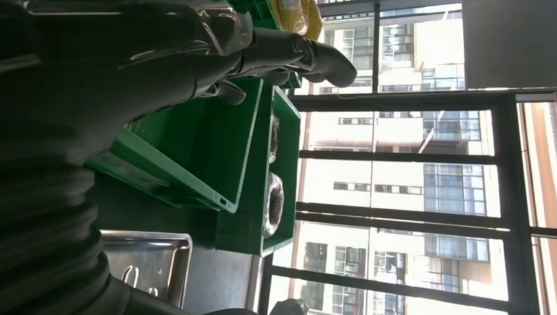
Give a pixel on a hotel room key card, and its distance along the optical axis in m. Not in this picture
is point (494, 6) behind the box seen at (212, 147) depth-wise Yes
